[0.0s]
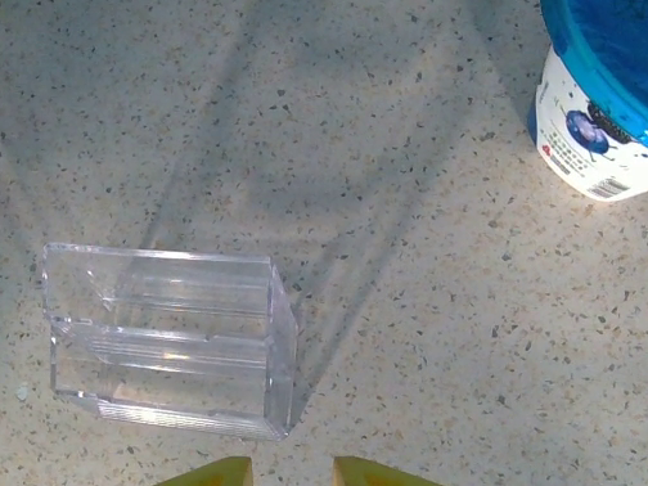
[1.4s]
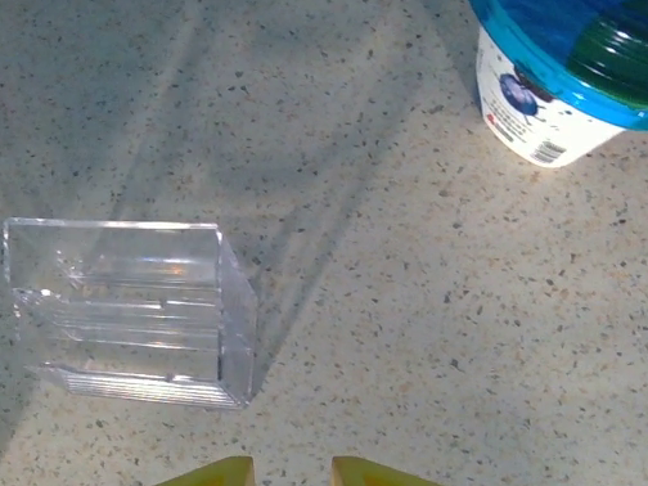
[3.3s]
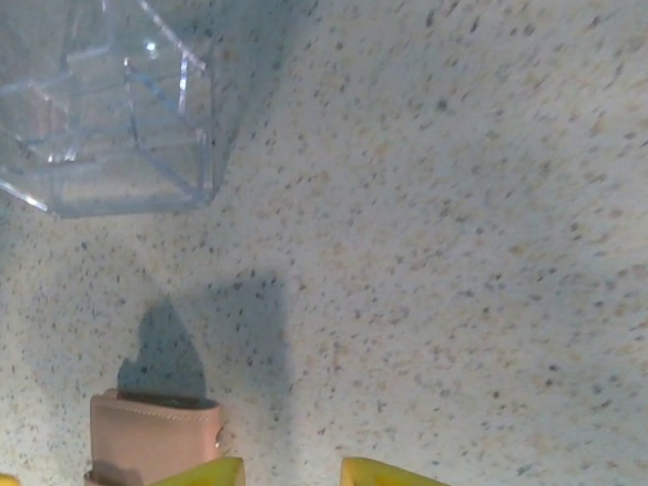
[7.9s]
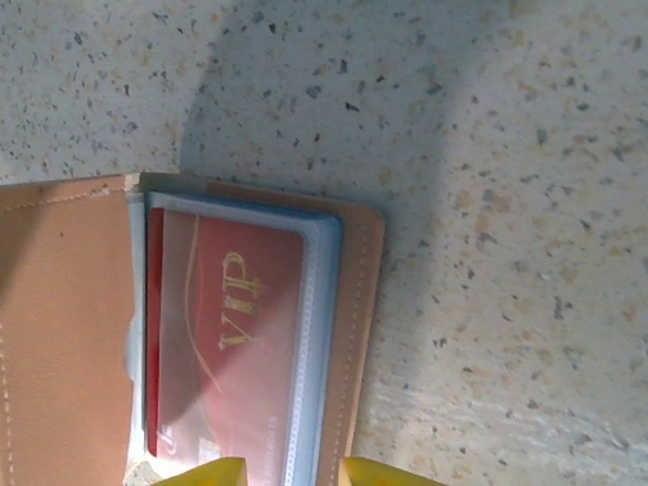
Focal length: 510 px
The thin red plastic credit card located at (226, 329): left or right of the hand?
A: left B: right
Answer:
A: left
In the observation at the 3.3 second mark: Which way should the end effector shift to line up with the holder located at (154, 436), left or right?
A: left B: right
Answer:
A: left
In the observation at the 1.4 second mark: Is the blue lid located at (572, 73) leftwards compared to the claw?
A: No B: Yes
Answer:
A: No
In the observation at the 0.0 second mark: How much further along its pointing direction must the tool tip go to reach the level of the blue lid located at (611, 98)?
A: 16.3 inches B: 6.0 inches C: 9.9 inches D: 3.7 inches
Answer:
D: 3.7 inches
